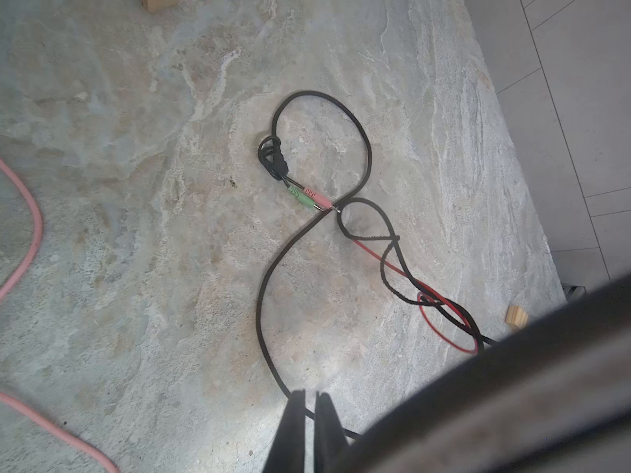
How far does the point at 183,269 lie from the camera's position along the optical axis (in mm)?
227

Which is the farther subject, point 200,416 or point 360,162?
point 360,162

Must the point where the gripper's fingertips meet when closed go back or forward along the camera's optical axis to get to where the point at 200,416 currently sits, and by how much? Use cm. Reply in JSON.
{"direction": "forward", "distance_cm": 12.5}

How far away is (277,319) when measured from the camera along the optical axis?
25.9 cm

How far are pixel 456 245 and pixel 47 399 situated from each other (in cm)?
47.1

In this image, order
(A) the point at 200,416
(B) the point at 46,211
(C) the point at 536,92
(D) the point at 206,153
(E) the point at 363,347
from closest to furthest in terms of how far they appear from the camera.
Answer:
(B) the point at 46,211 → (A) the point at 200,416 → (D) the point at 206,153 → (E) the point at 363,347 → (C) the point at 536,92

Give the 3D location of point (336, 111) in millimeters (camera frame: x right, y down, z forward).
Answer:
(25, -140, 330)

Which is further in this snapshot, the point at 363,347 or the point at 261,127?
the point at 363,347

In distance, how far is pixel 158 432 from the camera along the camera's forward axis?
0.659ft

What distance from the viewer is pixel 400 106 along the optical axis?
384 millimetres

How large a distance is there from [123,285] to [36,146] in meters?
0.11

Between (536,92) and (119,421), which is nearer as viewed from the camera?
(119,421)

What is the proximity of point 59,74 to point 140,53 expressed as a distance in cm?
6.3

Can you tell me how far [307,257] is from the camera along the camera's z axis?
0.28 metres

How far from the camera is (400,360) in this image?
326 millimetres

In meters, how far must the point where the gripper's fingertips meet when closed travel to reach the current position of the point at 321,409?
0.01

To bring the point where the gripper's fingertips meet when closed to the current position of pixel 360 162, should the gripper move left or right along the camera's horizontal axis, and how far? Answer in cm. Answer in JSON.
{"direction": "right", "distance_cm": 5.9}

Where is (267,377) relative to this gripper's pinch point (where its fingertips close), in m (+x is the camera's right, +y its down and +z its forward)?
(-0.043, 0.072, 0.157)

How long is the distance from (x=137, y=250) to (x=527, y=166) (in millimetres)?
704

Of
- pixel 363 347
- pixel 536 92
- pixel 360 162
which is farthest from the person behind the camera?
pixel 536 92

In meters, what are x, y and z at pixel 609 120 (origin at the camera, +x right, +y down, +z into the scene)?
(0.482, -0.177, 0.467)

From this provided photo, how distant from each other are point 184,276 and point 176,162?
0.10 metres

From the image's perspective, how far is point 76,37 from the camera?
215mm

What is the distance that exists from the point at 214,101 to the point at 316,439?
27.7 cm

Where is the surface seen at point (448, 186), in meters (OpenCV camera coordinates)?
(0.200, -0.068, 0.412)

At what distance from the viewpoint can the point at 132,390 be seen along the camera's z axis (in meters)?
0.20

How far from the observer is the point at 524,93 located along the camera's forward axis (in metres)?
0.54
